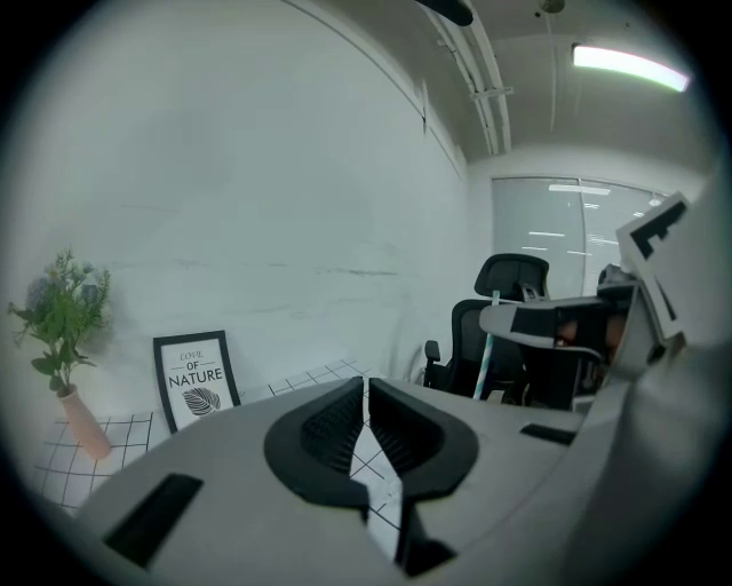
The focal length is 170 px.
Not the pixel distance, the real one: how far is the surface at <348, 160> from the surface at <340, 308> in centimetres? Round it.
~51 cm

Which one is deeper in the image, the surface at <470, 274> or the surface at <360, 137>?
The surface at <470, 274>, I'd say.

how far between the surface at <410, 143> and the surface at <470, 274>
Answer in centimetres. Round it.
Close to 171 cm.

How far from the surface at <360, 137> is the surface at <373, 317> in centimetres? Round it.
About 71 cm, straight-line.

